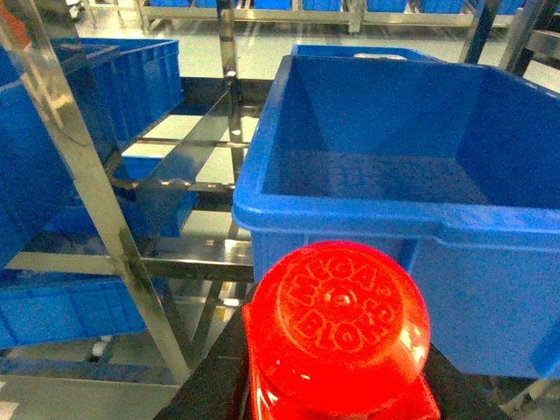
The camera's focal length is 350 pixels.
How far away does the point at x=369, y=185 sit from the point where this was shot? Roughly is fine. roughly 57 cm
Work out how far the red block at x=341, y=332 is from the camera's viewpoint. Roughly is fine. roughly 6 cm
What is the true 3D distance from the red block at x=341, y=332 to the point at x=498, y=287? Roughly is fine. roughly 20 cm
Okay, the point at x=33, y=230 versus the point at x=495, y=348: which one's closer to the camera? the point at x=495, y=348
